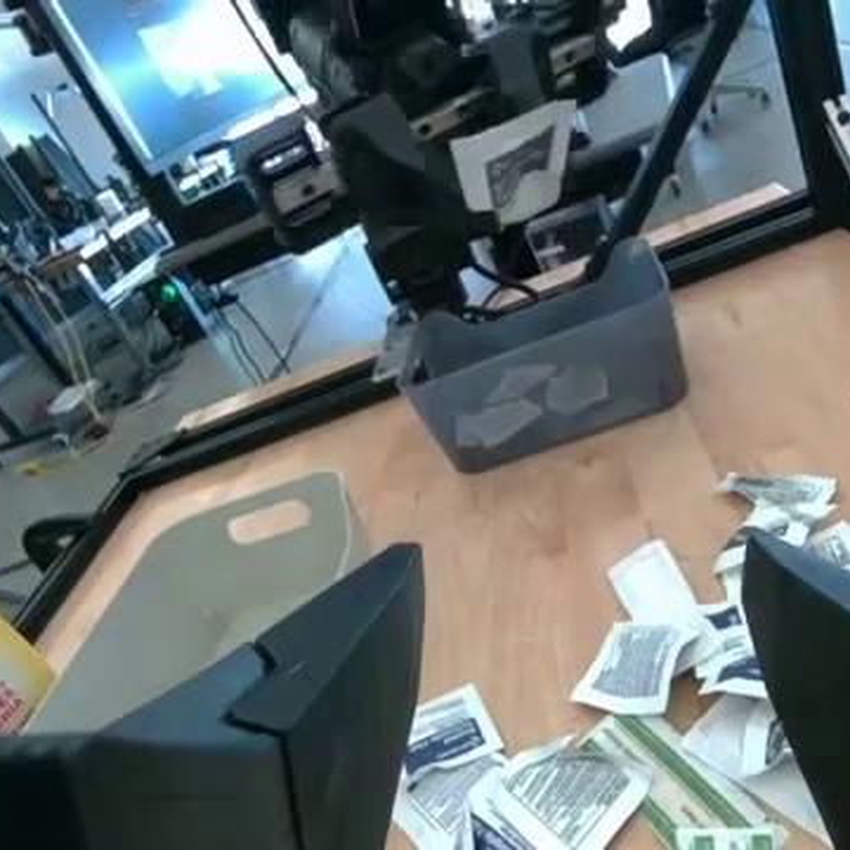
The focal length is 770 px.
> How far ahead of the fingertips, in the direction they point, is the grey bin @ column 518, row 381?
Approx. 39 cm
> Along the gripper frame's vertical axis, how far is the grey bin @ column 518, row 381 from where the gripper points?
Down by 9 cm
